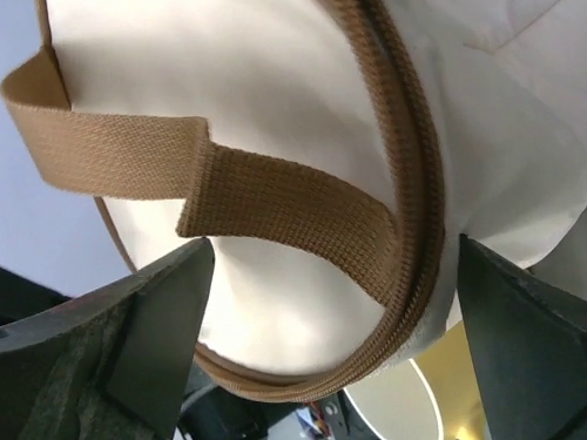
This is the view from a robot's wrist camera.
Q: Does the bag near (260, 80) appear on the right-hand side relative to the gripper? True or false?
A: False
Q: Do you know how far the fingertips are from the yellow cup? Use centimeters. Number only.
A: 14.3
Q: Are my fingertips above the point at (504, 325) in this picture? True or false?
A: True
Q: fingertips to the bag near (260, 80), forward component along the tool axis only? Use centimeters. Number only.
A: 1.5
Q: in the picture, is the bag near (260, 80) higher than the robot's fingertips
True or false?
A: True
